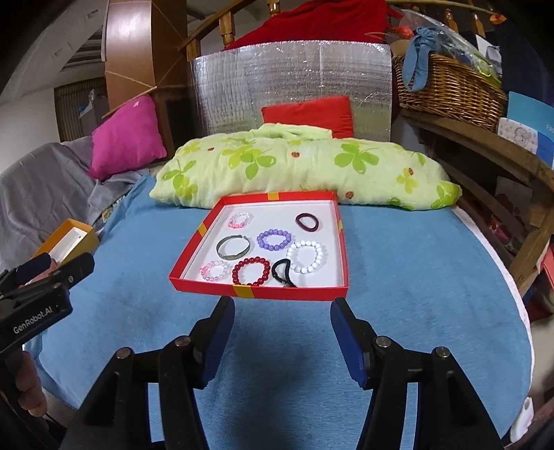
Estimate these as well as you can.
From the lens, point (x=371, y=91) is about 28in away.
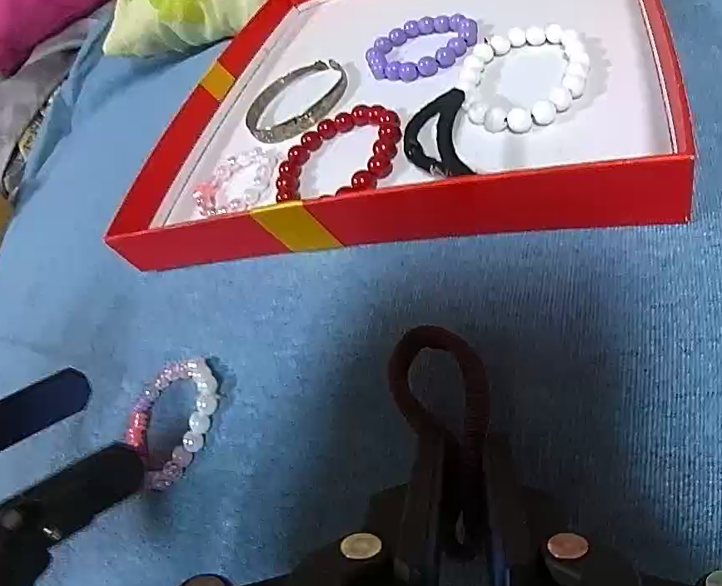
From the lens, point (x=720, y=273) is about 5in away.
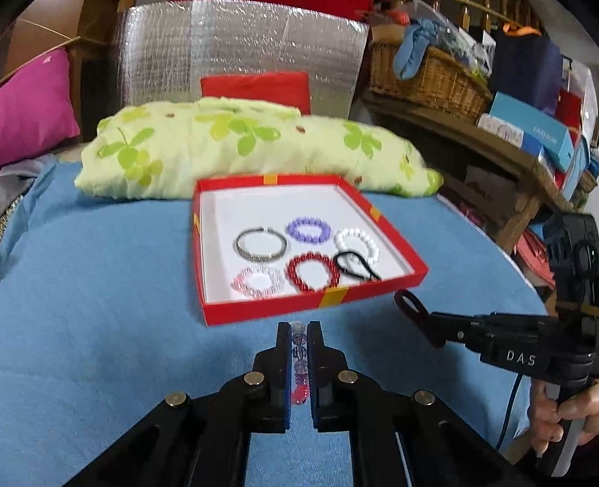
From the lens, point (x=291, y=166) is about 17in away.
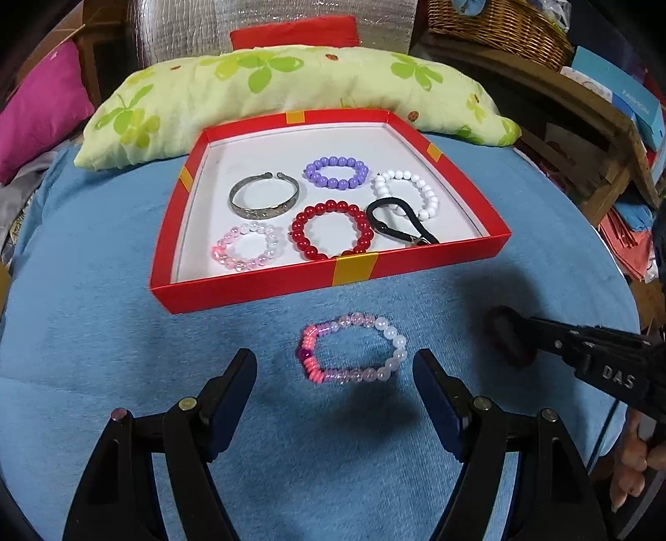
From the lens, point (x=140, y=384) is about 5in away.
